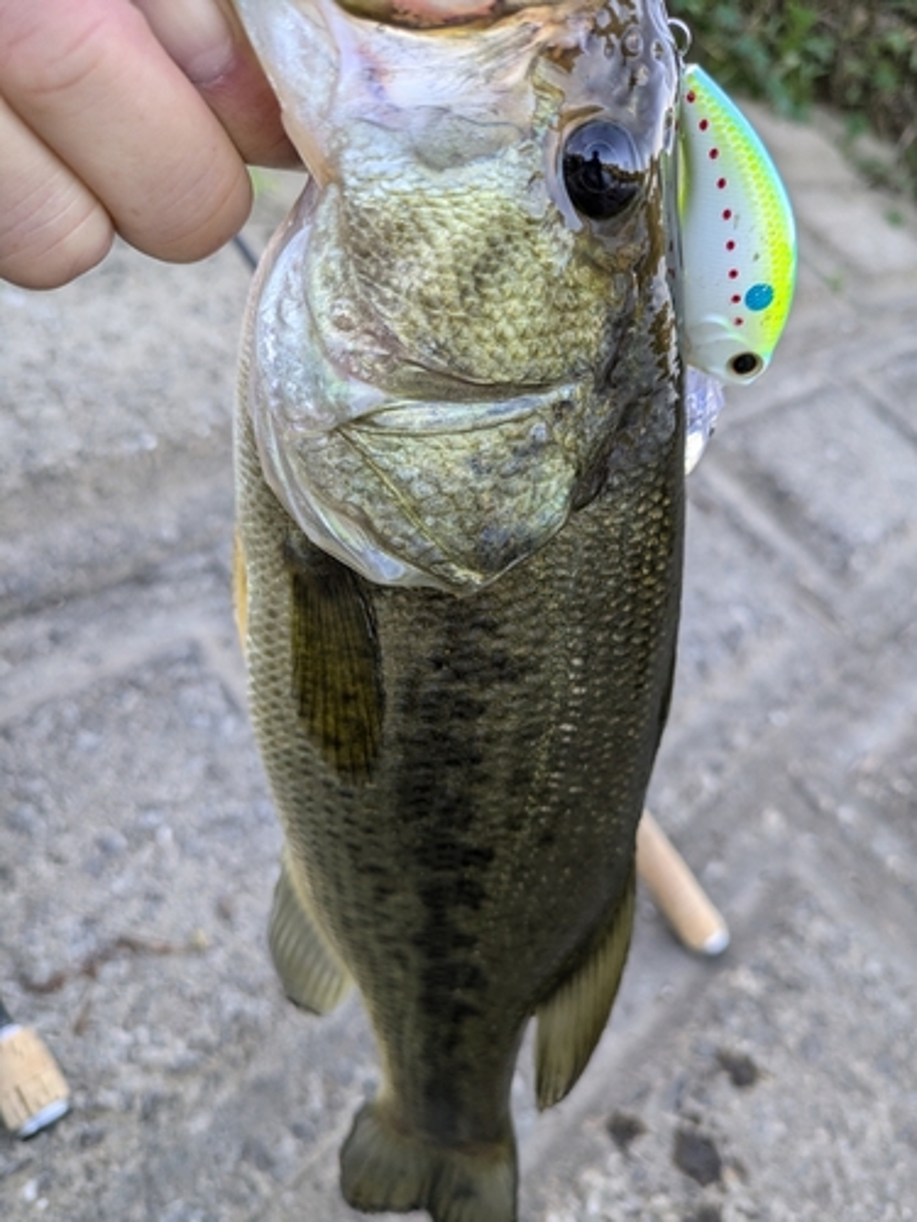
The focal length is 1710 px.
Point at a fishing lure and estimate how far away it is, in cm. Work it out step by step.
Location: (729, 238)
Endpoints: (703, 69), (742, 384)
Apparent size = √((742 − 703)² + (384 − 69)²) = 317 px
Real size ≈ 5.6 cm
Depth = focal length × real size / apparent size = 1710 × 5.6 / 317 = 30.2 cm
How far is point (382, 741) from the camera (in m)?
0.348
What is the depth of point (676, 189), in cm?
30.3
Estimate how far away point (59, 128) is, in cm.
26.6
